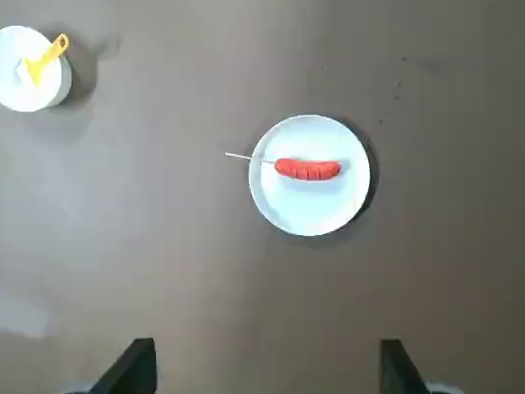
Input: Should the TCP slide left or right to align with the sausage at pixel <308, 170>?
(A) right
(B) left
Output: A
Input: Teleop check — nudging the hand 200mm forward, would it still be short of the sausage at pixel <308, 170>?
(A) Yes
(B) No
Output: A
